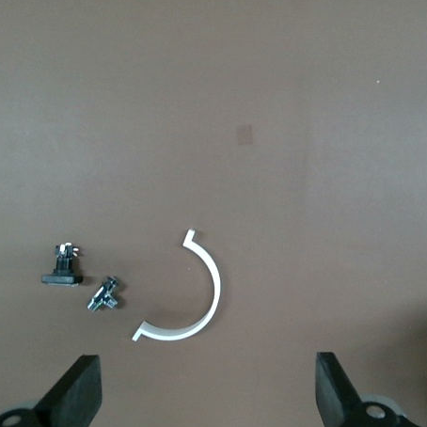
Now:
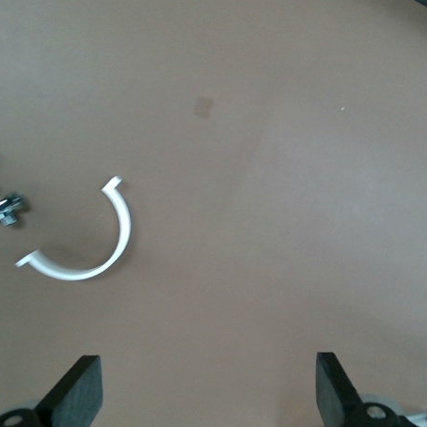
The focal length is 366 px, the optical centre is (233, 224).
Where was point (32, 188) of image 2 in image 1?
[121, 267]
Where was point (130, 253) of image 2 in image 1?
[227, 294]
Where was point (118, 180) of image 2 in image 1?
[192, 231]
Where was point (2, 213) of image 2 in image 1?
[104, 298]
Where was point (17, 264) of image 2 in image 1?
[133, 339]
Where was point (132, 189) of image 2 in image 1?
[207, 235]
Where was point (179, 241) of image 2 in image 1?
[268, 267]
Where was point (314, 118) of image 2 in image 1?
[353, 102]
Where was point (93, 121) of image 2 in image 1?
[152, 187]
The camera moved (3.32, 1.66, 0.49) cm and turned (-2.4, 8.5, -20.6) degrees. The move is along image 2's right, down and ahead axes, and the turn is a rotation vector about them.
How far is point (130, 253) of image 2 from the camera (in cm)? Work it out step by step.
In image 1: (227, 294)
Lens distortion: small
Corrected for the turn = (227, 294) rotated by (2.4, -8.5, 20.6) degrees = (152, 263)
Parallax in x = 152 − 130 = 22 px
Pixels from centre = 152 − 233 = -81 px
Depth = (focal length × move right − pixels from centre × move ahead) ÷ parallax = (366 × 3.32 − (-81) × 0.49) ÷ 22 = (1215.12 − (-39.69)) ÷ 22 = 1254.81 ÷ 22 = 57.0 cm
